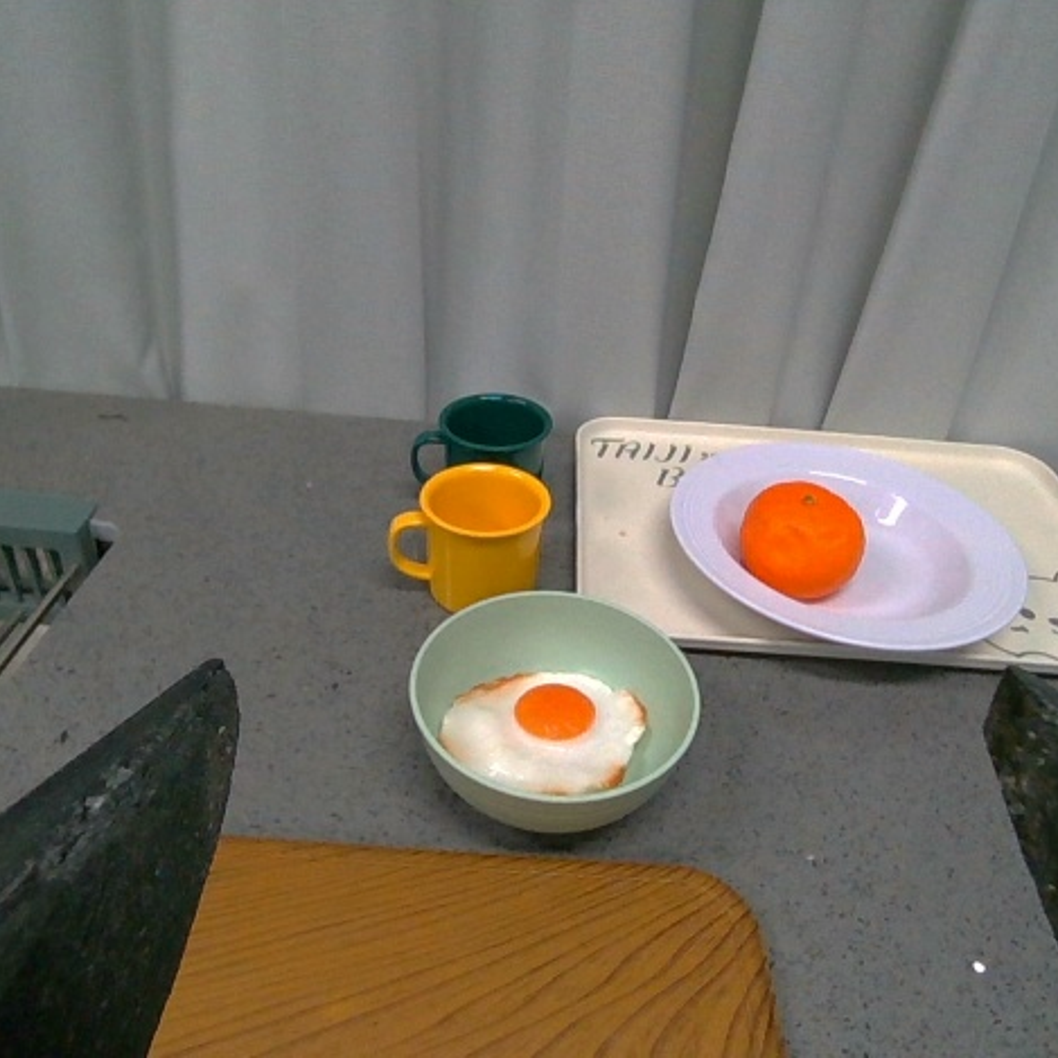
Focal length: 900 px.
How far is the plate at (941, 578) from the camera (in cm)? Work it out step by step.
Real size ≈ 22.7 cm
Edge pixels: (675, 489), (1019, 603)
Size in pixels = √((1019 - 675)² + (603 - 489)²) = 362 px
Distance = focal length · real size / size in pixels = 900 · 22.7 / 362 = 56.4 cm
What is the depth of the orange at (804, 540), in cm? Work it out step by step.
Real size ≈ 7.5 cm
Edge pixels: (748, 512), (859, 568)
Size in pixels = √((859 - 748)² + (568 - 512)²) = 124 px
Distance = focal length · real size / size in pixels = 900 · 7.5 / 124 = 54.4 cm
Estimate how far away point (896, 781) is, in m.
0.456
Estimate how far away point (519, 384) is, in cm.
74.4
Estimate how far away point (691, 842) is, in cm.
41.8
